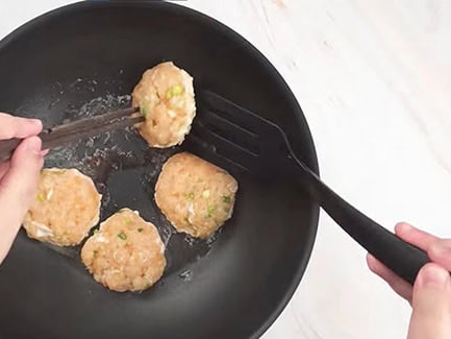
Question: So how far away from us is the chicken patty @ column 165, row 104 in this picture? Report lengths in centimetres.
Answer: 102.3 cm

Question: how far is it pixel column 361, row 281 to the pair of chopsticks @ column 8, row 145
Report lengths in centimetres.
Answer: 38.0 cm

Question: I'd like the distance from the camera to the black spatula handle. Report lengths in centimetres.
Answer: 91.0 cm

